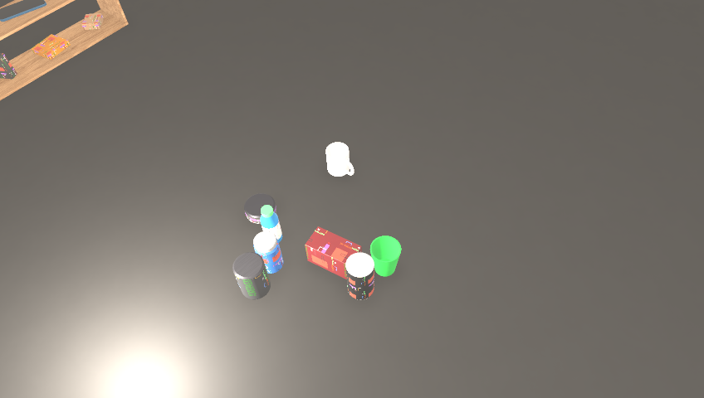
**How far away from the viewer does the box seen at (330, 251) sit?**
1.29 m

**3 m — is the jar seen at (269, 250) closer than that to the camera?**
Yes

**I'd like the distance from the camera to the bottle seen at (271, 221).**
1.33 m

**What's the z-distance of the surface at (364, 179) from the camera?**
1.53 m

